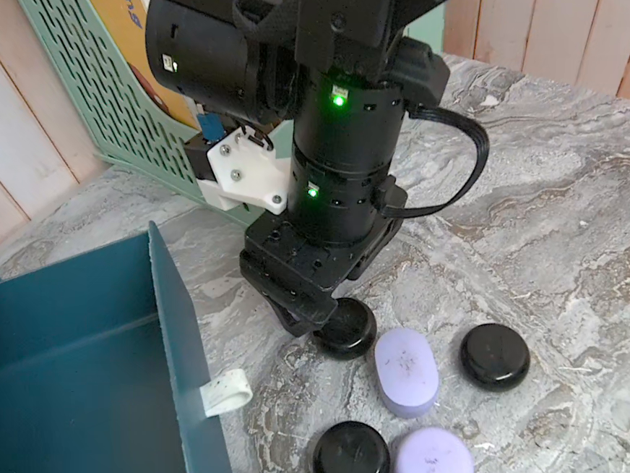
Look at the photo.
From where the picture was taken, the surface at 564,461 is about 28.5 centimetres away.
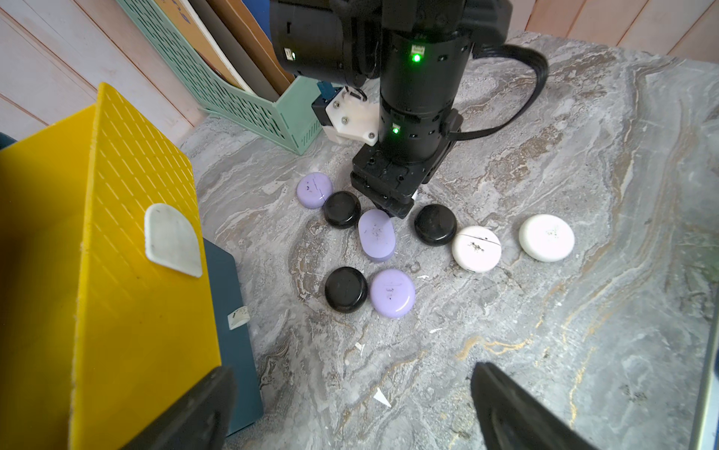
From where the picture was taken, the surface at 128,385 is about 9.5 centimetres away.
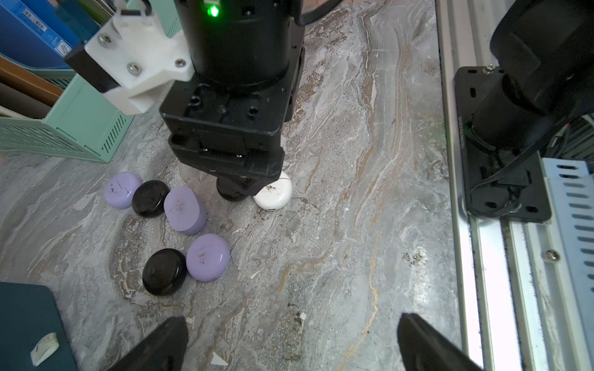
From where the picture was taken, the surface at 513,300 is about 20.7 centimetres away.
